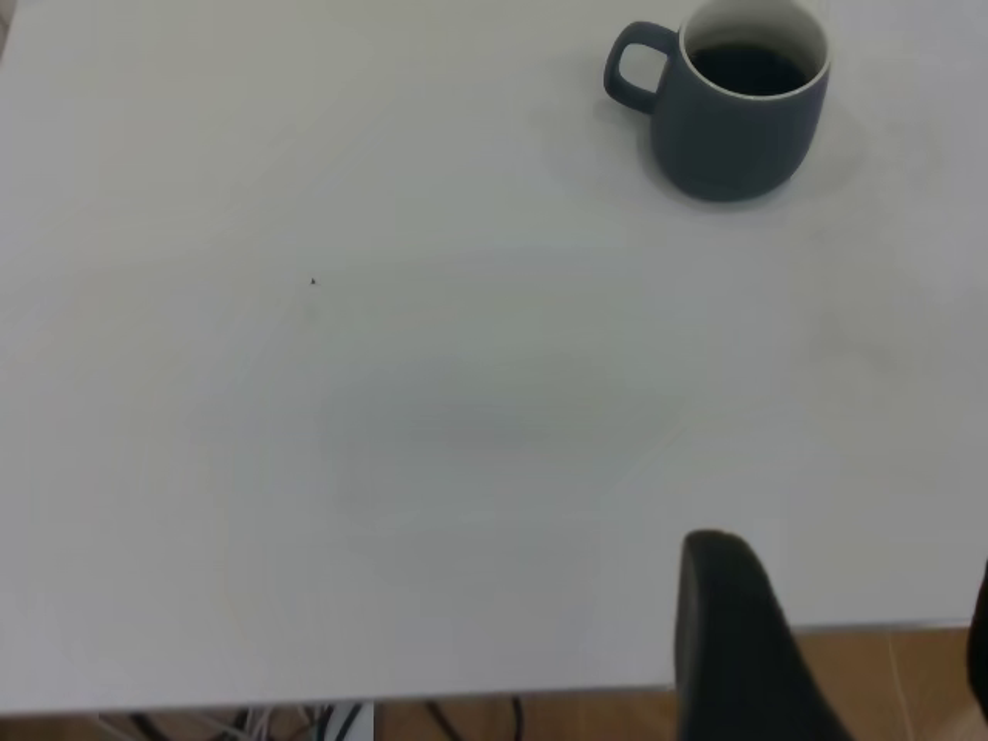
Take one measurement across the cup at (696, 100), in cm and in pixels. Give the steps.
True size ≈ 12.6 cm
Endpoints: (615, 100), (823, 100)
Apparent size = 823 - 615 = 208 px
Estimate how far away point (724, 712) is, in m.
0.08
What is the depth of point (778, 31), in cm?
53.2
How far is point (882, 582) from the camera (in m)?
0.47
